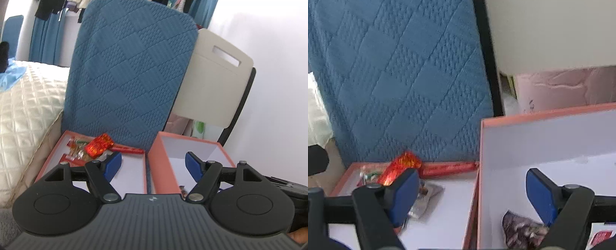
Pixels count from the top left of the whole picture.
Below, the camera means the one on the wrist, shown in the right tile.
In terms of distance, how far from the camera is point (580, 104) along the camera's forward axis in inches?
37.85

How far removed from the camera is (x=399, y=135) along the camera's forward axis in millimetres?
520

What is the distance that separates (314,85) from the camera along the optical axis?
739mm

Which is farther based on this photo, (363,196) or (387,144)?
(387,144)

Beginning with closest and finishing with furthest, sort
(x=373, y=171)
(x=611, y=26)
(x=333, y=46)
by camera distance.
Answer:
(x=611, y=26), (x=333, y=46), (x=373, y=171)

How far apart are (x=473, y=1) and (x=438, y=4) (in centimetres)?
5.3

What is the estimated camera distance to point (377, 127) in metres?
0.519

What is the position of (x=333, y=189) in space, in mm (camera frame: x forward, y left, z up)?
(524, 265, -135)

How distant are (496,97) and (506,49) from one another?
0.080 meters

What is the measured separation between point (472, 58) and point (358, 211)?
0.354 m

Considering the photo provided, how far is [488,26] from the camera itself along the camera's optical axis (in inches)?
16.08

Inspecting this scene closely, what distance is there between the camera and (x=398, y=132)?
51.5cm

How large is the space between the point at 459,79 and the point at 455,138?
0.373 ft

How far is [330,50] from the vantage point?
451mm

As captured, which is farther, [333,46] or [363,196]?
[333,46]

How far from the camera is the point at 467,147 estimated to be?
494mm

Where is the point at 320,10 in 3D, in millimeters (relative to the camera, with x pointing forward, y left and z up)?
(415, 251, 196)

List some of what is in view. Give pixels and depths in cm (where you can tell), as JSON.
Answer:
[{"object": "small red packet", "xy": [603, 237]}, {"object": "dark crinkly wrapper", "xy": [522, 228], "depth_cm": 37.2}]
